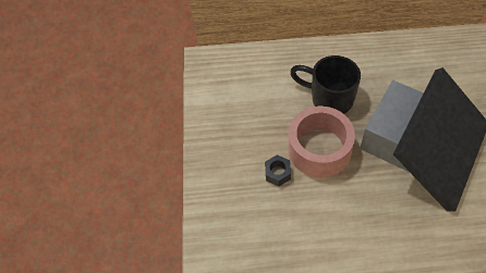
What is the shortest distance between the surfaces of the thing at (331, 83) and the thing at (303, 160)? 1.5 cm
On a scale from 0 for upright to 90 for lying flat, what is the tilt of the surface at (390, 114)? 90°
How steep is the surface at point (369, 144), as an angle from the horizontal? 90°
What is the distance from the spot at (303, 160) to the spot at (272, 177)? 5.3 cm
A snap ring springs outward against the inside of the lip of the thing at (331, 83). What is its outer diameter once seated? 6.9 cm
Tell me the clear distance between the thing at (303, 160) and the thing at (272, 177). 0.7 cm
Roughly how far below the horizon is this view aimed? 58°
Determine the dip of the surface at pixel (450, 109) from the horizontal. 39°
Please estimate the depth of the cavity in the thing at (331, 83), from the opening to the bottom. 6.0 cm
